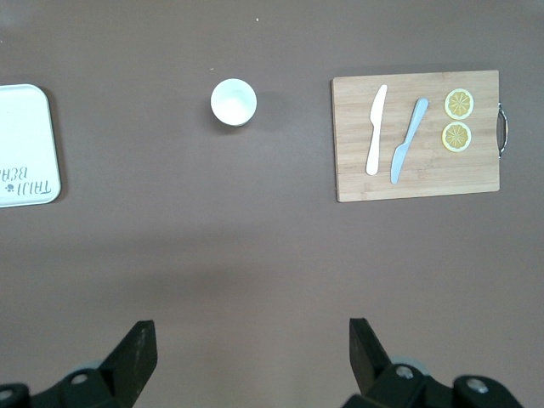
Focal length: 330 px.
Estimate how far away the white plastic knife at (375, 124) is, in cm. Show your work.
Actual span ≈ 16.9 cm
Edge pixels: (370, 174), (380, 86)
Span in pixels = √((380 - 370)² + (174 - 86)²) = 89 px
Depth = focal length × actual span / span in pixels = 330 × 16.9 / 89 = 62.7 cm
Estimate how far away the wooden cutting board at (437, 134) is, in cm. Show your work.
Actual span ≈ 32.6 cm
Edge pixels: (334, 140), (495, 131)
Span in pixels = √((495 - 334)² + (140 - 131)²) = 161 px
Depth = focal length × actual span / span in pixels = 330 × 32.6 / 161 = 66.8 cm
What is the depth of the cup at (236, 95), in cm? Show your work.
Actual span ≈ 7.7 cm
Edge pixels: (223, 122), (244, 81)
Span in pixels = √((244 - 223)² + (122 - 81)²) = 46 px
Depth = focal length × actual span / span in pixels = 330 × 7.7 / 46 = 55.2 cm
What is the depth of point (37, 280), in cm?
63.8
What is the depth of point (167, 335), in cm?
66.0
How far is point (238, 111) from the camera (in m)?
0.566
